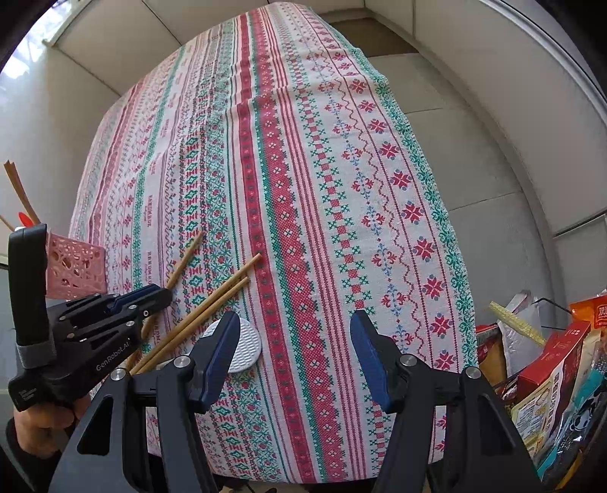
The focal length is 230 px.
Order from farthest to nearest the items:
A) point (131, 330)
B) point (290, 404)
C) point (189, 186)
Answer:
1. point (189, 186)
2. point (290, 404)
3. point (131, 330)

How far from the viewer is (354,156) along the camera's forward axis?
0.587ft

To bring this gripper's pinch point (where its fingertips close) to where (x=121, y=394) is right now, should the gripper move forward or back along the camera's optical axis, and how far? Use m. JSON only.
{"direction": "back", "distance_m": 0.078}

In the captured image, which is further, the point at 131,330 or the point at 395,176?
the point at 395,176

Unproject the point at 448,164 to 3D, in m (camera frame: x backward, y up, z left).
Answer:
(-0.454, 0.228, -0.377)

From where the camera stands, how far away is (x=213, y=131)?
22.8 cm

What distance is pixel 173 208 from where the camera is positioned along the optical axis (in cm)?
22.5

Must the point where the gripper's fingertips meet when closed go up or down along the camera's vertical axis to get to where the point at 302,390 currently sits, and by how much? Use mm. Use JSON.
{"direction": "down", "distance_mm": 69}

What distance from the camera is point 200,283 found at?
201 mm

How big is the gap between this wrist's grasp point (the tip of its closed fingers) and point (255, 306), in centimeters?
6.3

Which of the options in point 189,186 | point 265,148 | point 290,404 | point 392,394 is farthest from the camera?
point 189,186

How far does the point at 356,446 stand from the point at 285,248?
179 millimetres

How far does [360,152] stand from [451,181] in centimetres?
42.6

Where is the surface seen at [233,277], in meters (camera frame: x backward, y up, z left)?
(-0.188, -0.018, 0.052)

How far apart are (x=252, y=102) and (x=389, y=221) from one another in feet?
0.630

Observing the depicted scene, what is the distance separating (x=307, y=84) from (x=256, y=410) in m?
0.320

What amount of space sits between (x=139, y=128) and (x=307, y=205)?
365mm

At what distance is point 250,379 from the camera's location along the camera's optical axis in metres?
0.175

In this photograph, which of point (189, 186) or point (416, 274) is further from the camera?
point (189, 186)

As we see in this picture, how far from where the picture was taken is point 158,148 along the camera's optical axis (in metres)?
0.264

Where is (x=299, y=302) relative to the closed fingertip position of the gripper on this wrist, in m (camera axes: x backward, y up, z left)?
(-0.045, 0.001, -0.001)

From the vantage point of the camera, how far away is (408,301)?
0.152 metres

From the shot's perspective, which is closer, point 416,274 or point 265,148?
point 416,274

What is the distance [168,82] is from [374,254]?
480 mm

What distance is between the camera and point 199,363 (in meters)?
0.076

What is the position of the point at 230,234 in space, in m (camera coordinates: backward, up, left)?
(-0.200, 0.019, 0.058)

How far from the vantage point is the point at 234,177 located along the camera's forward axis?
0.209 metres
